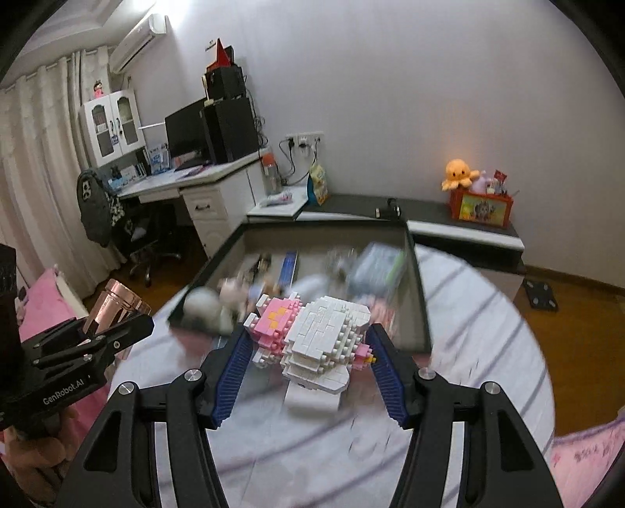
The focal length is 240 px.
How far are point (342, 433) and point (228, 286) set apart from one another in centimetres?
21.6

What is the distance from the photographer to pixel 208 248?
4.556 feet

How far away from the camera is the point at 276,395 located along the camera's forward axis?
0.216 meters

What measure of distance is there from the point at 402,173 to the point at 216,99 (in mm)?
1121

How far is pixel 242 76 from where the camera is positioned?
1058 mm

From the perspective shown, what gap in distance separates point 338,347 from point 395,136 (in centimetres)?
131.1

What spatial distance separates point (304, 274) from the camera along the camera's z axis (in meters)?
0.357

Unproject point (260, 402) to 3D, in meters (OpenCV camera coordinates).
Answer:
(-0.046, 0.133, 0.211)

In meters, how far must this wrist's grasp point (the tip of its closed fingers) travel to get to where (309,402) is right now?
0.102

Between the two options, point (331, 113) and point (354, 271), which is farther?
point (331, 113)

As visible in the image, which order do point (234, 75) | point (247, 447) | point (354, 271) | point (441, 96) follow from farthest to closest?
point (234, 75)
point (441, 96)
point (354, 271)
point (247, 447)

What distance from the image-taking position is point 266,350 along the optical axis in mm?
113

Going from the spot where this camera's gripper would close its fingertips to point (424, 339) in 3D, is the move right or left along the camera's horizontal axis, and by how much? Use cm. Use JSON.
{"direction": "right", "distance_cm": 10.2}

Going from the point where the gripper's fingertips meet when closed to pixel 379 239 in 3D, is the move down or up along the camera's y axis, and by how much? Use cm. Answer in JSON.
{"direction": "up", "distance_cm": 8.2}

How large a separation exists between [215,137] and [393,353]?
54.48 inches

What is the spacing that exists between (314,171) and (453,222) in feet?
2.562

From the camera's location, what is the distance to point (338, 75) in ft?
3.204

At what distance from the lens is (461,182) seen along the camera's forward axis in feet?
2.999

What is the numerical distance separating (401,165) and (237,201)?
0.920 metres

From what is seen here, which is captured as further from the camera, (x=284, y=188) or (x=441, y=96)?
(x=284, y=188)

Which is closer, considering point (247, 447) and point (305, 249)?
point (247, 447)

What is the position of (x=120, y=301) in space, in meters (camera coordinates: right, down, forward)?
(-0.137, 0.024, 0.137)

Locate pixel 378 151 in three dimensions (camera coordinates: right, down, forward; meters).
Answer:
(0.392, -0.644, 1.175)

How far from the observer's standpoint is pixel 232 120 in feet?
3.635

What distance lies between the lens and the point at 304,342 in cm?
9.9

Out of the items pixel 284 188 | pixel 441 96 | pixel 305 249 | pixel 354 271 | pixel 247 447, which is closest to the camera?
pixel 247 447

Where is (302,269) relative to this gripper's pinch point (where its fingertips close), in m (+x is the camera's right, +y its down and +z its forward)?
(-0.009, -0.034, 0.237)
